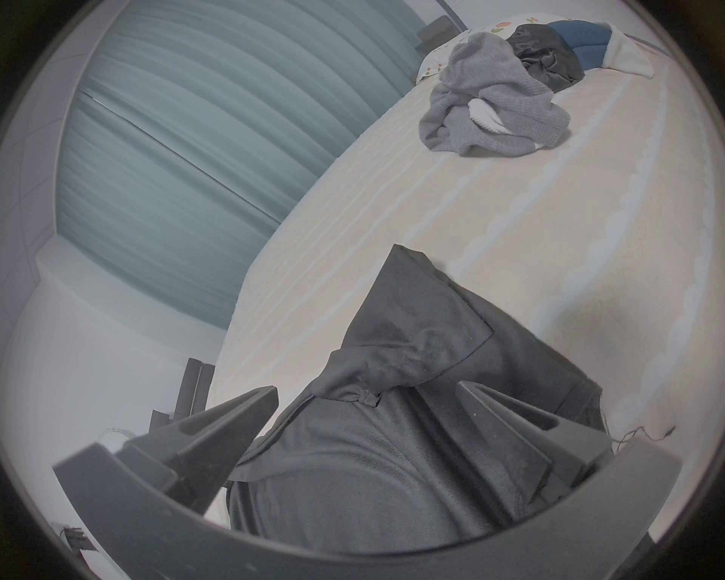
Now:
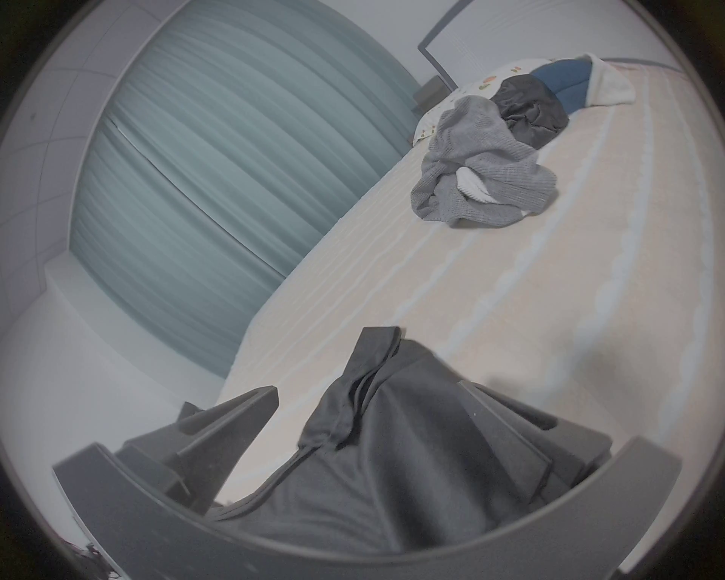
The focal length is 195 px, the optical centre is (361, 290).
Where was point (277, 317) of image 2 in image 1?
[276, 261]
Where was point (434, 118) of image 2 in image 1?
[442, 55]
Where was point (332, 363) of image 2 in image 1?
[340, 291]
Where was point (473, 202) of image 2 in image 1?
[486, 132]
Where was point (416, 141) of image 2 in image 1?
[420, 79]
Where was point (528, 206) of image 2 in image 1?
[542, 139]
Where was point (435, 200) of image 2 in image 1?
[445, 131]
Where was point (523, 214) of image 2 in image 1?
[537, 147]
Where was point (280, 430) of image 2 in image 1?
[288, 364]
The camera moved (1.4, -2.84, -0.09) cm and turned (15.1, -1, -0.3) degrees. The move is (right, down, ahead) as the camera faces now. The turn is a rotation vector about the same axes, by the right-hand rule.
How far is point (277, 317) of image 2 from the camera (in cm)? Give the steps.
In image 1: (276, 261)
Lens distortion: small
With the camera's turn undone = (276, 261) rotated by (-15.1, 1, 0.3) degrees = (280, 312)
Parallax in y = 312 − 317 = -5 px, too small to triangulate
Estimated depth ≈ 66.0 cm
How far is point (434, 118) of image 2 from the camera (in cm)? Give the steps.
In image 1: (442, 55)
Lens distortion: too large to triangulate
Estimated depth ≈ 64.4 cm
